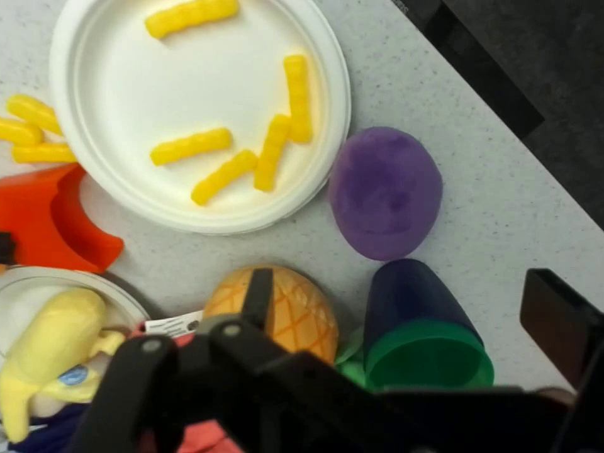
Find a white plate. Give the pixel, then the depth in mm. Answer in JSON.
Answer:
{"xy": [202, 82], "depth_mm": 281}

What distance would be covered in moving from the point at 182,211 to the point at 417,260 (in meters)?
0.177

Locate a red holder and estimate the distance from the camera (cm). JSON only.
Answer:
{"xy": [27, 214], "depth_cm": 30.5}

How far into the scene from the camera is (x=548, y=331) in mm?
142

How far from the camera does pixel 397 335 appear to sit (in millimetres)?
274

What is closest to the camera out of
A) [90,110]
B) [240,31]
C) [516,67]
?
[240,31]

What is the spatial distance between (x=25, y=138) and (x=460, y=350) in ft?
1.034

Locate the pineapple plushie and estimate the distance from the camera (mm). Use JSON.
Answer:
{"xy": [303, 308], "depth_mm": 309}

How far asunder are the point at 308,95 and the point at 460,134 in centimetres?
10.2

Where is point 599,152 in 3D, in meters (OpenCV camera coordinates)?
(0.796, -0.198, 1.230)

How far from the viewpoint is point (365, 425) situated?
77 mm

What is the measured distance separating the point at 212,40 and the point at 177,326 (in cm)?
20.2

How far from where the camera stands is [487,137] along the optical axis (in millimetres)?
299

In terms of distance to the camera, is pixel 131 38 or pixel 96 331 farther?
pixel 96 331

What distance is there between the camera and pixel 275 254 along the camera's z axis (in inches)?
13.86

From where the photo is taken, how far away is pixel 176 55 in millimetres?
274

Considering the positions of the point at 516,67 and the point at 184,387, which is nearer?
the point at 184,387

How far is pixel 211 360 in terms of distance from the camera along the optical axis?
0.367ft

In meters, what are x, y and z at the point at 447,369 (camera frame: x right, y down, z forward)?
(0.100, 0.098, 0.316)

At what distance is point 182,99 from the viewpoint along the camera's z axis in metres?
0.287

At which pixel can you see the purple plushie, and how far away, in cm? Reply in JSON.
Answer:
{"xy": [385, 191], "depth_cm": 26.0}

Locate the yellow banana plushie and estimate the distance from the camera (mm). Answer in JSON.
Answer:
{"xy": [52, 334], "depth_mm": 324}
